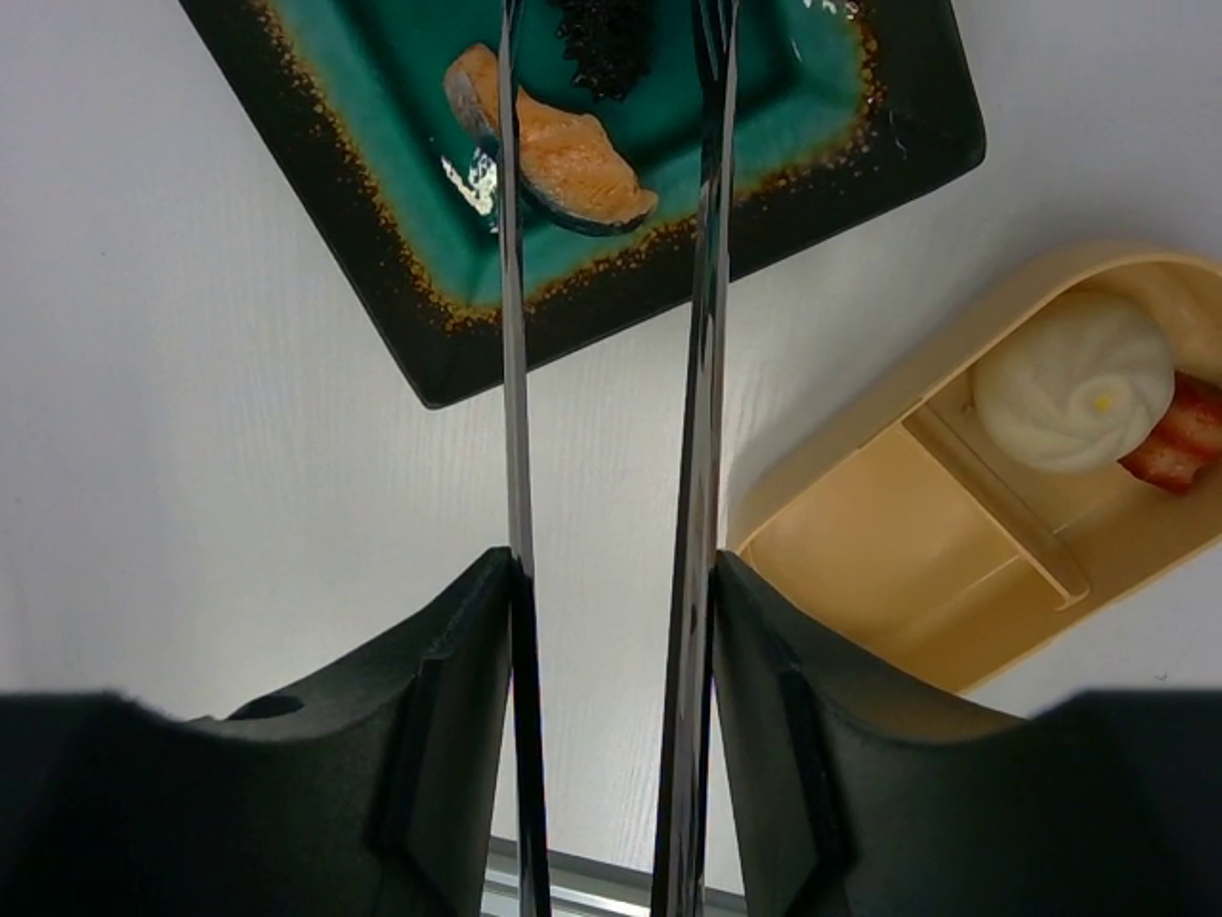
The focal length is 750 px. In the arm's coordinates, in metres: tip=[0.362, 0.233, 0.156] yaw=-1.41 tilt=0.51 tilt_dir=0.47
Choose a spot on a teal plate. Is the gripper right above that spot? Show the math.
Teal plate: at (860, 113)
Going straight down, the gripper lands at: (677, 375)
Offset right in the image ~ 0.055 m
Offset up in the image ~ 0.088 m
Image right, in the arm's axes = (cos(yaw), sin(yaw)) = (cos(-1.41), sin(-1.41)) = (0.160, -0.987)
Image up, in the arm's axes = (-sin(yaw), cos(yaw)) = (0.987, 0.160)
Move = offset right * image right + offset up * image up = 0.055 * (0.160, -0.987) + 0.088 * (0.987, 0.160) = (0.096, -0.040) m
Target = tip + move = (0.362, 0.233) + (0.096, -0.040) = (0.458, 0.193) m
Distance to move = sqrt(0.096**2 + (-0.040)**2) = 0.104 m
Lined up (within 0.02 m)? 0.104 >= 0.02, so no
